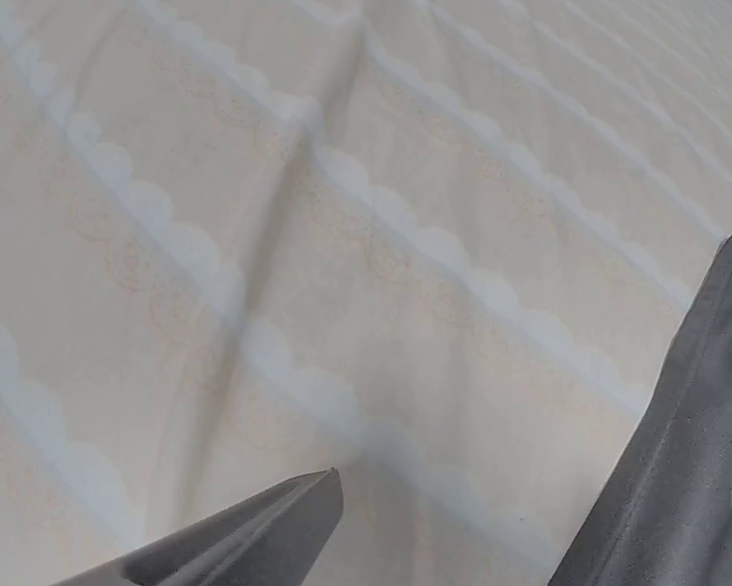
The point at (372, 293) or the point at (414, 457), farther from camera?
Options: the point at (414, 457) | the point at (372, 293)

the point at (372, 293)

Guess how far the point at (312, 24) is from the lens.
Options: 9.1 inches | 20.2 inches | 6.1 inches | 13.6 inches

9.1 inches

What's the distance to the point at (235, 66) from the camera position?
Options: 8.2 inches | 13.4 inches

8.2 inches

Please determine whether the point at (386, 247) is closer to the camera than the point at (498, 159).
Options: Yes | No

Yes

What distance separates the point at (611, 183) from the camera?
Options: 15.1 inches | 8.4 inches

8.4 inches

